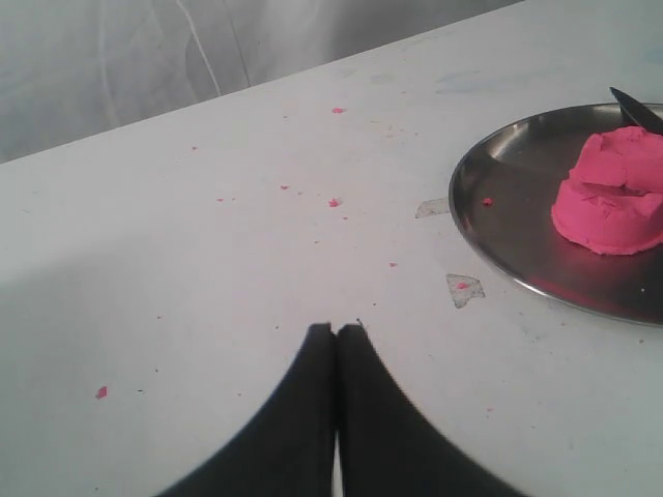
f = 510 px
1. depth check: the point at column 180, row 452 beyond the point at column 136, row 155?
no
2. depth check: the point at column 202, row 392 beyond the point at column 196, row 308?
no
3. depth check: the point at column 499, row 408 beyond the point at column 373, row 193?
no
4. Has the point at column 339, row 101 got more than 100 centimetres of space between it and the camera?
no
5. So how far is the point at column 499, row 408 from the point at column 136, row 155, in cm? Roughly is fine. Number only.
51
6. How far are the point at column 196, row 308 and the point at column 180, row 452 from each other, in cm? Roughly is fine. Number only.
11
